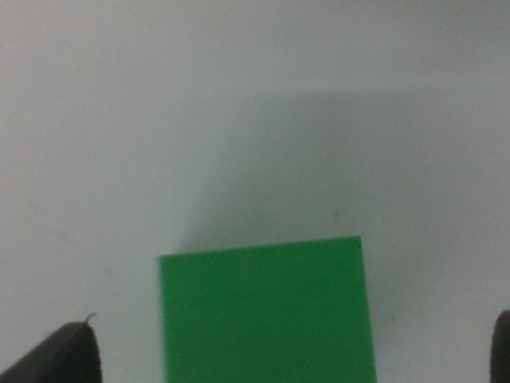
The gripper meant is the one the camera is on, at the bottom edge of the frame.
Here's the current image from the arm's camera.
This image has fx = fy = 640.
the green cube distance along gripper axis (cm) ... 2
